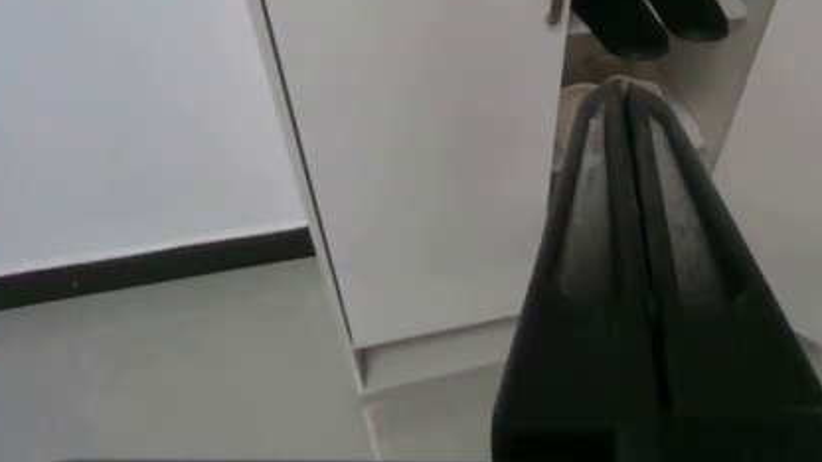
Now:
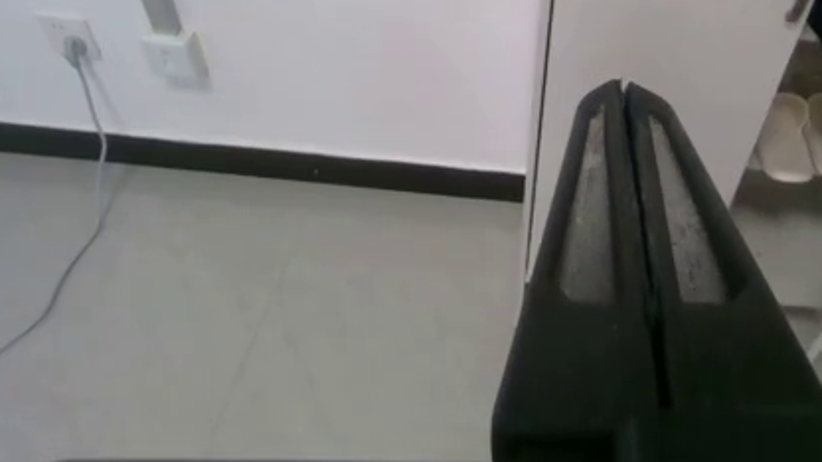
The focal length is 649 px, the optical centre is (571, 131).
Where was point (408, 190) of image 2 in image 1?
[201, 272]
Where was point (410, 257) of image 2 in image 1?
[218, 349]
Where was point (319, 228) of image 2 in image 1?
[94, 347]
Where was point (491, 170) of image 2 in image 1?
[293, 226]
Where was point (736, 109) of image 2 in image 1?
[521, 122]
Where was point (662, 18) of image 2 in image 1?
[411, 48]
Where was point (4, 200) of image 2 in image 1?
out of view
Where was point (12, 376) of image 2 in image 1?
out of view
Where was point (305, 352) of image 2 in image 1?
out of view
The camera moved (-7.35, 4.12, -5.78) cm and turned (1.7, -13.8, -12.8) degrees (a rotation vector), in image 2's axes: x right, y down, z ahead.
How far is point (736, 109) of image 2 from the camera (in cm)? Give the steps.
In image 1: (521, 122)
Lens distortion: small
Without the rotation = (521, 122) rotated by (-1.7, 13.8, 12.8) degrees = (678, 148)
Shift in x = 678 - 736 = -58 px
Pixels from centre = 678 - 571 = 107 px
Depth = (focal length × move right - pixels from centre × move ahead) / shift = (649 × (-7.35) - 107 × (-5.78)) / (-58) = (-4770.15 - (-618.46)) / (-58) = -4151.69 / (-58) = 71.6 cm
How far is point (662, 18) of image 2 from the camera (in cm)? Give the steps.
In image 1: (411, 48)
Lens distortion: small
Without the rotation = (411, 48) rotated by (-1.7, 13.8, 12.8) degrees = (589, 54)
Shift in x = 589 - 662 = -73 px
Pixels from centre = 589 - 571 = 18 px
Depth = (focal length × move right - pixels from centre × move ahead) / shift = (649 × (-7.35) - 18 × (-5.78)) / (-73) = (-4770.15 - (-104.04)) / (-73) = -4666.11 / (-73) = 63.9 cm
